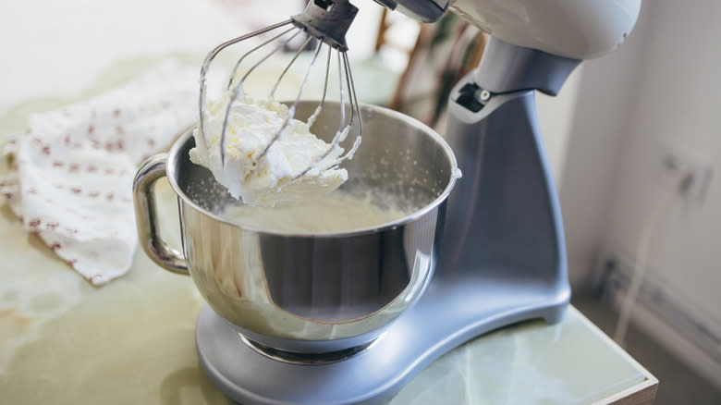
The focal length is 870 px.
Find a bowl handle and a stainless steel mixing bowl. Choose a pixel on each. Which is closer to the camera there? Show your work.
Bowl handle: at (151, 216), depth ≈ 76.1 cm
Stainless steel mixing bowl: at (311, 263), depth ≈ 63.7 cm
Compare the depths: 63.7 < 76.1
Closer to the camera: stainless steel mixing bowl
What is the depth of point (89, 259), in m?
0.898
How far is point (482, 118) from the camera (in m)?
0.770
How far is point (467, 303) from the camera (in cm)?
81.8
